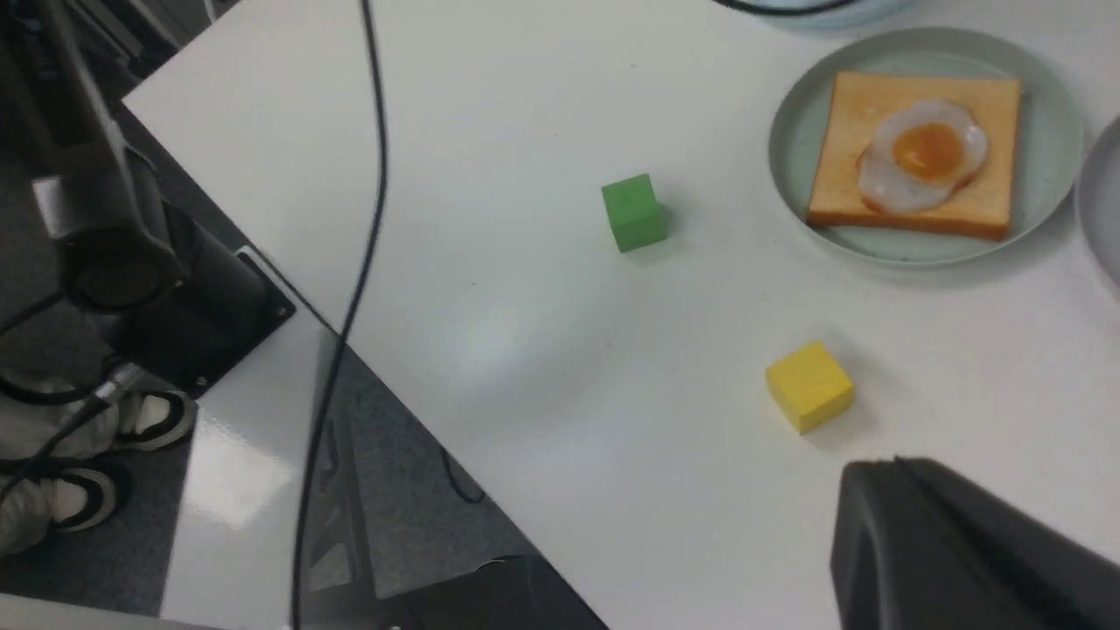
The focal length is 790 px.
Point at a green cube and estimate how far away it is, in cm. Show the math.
Position in the image: (633, 213)
Edges: (626, 179), (646, 246)
Apparent size = √((646 − 626)² + (246 − 179)²) = 70 px
Actual size ≈ 4.8 cm
Depth = focal length × actual size ÷ apparent size = 790 × 4.8 ÷ 70 = 54.2 cm
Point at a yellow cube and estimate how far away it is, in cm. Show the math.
Position in the image: (809, 387)
Edges: (789, 354), (831, 418)
Apparent size = √((831 − 789)² + (418 − 354)²) = 77 px
Actual size ≈ 4.5 cm
Depth = focal length × actual size ÷ apparent size = 790 × 4.5 ÷ 77 = 46.2 cm
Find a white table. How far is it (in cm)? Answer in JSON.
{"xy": [525, 349], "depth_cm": 55.0}
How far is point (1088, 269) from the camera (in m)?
0.472
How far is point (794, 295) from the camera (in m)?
0.515
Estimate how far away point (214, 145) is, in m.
0.730
